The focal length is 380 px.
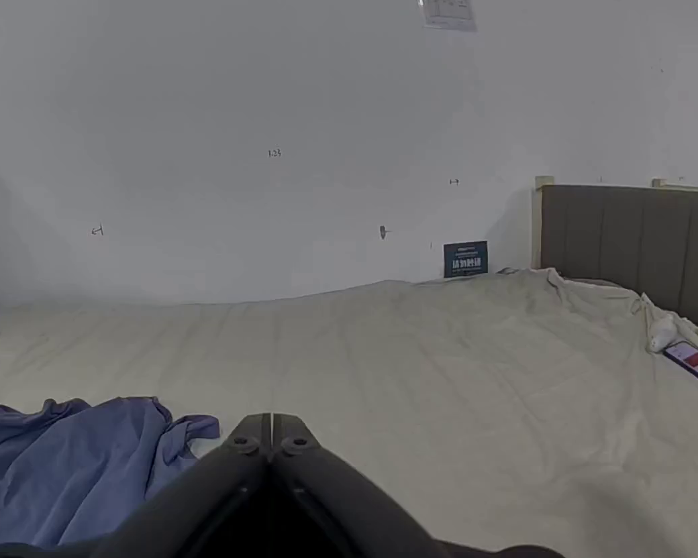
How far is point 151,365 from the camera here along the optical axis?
0.687 metres

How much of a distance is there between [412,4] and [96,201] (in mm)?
1316

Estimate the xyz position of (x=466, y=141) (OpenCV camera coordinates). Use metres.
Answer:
(0.428, -0.470, 1.253)

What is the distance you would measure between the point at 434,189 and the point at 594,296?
0.626 m

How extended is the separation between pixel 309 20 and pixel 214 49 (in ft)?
1.099

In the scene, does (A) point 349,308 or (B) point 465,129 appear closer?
(A) point 349,308

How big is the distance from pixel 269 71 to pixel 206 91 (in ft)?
0.713

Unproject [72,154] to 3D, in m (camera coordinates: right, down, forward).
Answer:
(-0.938, -0.428, 1.017)

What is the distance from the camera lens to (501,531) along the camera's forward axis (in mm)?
327

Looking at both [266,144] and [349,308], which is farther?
[266,144]

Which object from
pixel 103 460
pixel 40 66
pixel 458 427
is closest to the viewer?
pixel 103 460

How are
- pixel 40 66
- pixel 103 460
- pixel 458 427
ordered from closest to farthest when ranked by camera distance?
1. pixel 103 460
2. pixel 458 427
3. pixel 40 66

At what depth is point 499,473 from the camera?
41.2cm

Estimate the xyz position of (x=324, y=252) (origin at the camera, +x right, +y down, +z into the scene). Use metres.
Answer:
(-0.080, -0.087, 1.249)

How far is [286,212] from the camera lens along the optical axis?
3.935ft

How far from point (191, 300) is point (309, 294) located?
40.9cm

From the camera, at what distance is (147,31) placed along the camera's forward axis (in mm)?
972

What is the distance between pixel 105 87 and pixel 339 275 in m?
1.046

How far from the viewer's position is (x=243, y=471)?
78 millimetres

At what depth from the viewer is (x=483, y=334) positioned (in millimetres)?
803

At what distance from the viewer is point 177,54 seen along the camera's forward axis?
101.6cm

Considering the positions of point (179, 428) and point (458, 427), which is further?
point (458, 427)

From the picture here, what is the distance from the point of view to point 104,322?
0.924m
